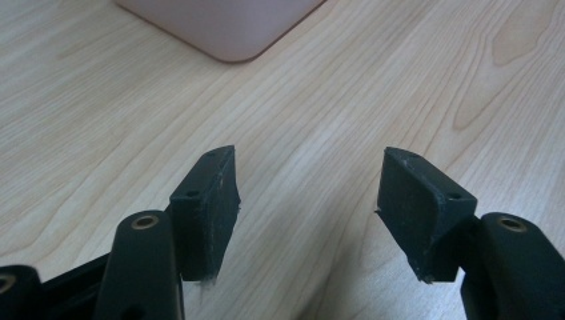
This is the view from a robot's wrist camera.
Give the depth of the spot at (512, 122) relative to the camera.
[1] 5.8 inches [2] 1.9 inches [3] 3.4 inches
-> 1
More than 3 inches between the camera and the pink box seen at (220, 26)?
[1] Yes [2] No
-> 1
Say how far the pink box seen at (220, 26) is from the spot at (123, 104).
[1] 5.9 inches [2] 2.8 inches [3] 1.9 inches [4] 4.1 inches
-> 2
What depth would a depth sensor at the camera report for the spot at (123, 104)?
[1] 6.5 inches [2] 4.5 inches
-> 1
